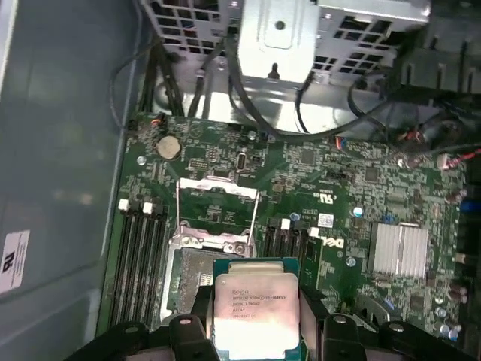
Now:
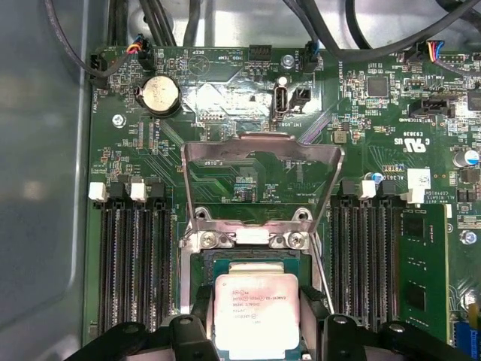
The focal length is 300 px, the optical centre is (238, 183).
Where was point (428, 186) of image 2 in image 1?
[331, 226]
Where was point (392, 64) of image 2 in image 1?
[319, 144]
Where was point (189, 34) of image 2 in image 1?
[192, 107]
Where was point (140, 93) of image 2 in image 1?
[156, 146]
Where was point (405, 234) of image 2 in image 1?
[307, 254]
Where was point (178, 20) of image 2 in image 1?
[188, 93]
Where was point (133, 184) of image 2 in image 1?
[145, 203]
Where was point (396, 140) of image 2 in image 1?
[314, 193]
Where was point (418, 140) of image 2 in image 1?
[329, 195]
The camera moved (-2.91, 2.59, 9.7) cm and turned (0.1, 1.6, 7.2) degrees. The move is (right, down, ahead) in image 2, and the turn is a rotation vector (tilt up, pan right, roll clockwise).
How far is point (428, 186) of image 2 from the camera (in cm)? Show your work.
Match in image 1: (331, 226)
Lens distortion: small
Corrected for the turn = (331, 226) rotated by (-0.1, -1.6, -7.2) degrees = (327, 215)
Disparity in x = 327 - 428 = -101 px
Pixels from centre = 327 - 238 = 89 px
Depth = (focal length * move right - pixels from centre * move ahead) / disparity = (300 * (-2.91) - 89 * 9.7) / (-101) = (-873 - 863.3) / (-101) = -1736.3 / (-101) = 17.2 cm
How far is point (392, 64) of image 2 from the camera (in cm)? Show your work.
Match in image 1: (319, 144)
Lens distortion: small
Corrected for the turn = (319, 144) rotated by (-0.1, -1.6, -7.2) degrees = (305, 136)
Disparity in x = 305 - 392 = -87 px
Pixels from centre = 305 - 238 = 67 px
Depth = (focal length * move right - pixels from centre * move ahead) / disparity = (300 * (-2.91) - 67 * 9.7) / (-87) = (-873 - 649.9) / (-87) = -1522.9 / (-87) = 17.5 cm
